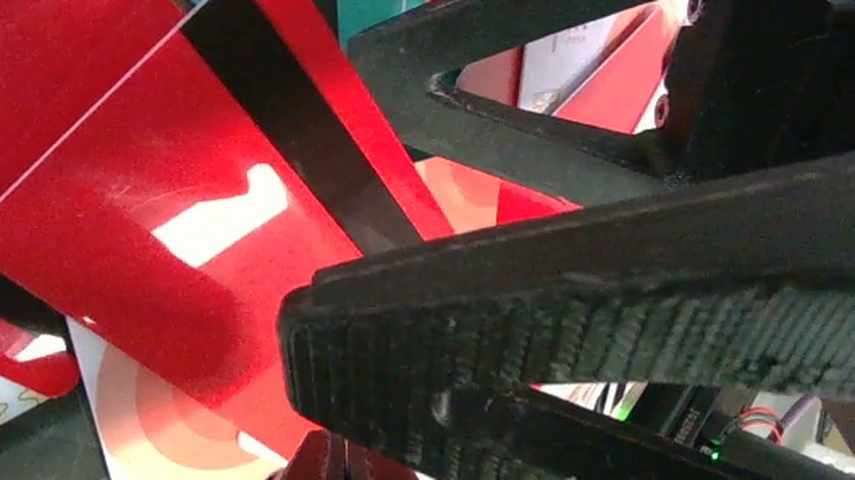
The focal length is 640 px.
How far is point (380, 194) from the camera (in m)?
0.113
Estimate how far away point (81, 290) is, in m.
0.086
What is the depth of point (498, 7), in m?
0.095
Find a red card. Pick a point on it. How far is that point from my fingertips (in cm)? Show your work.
Where the fingertips would meet: pixel (348, 464), depth ≈ 9.5 cm
Red card: pixel (235, 170), depth ≈ 9.4 cm
Forward = object depth − fingertip depth = 9.4 − 9.5 = -0.1 cm
Right of the fingertips ≈ -1.7 cm
Down from the fingertips ≈ -4.4 cm
Total distance = √(forward² + right² + down²) = √((-0.1)² + (-1.7)² + (-4.4)²) = 4.7 cm
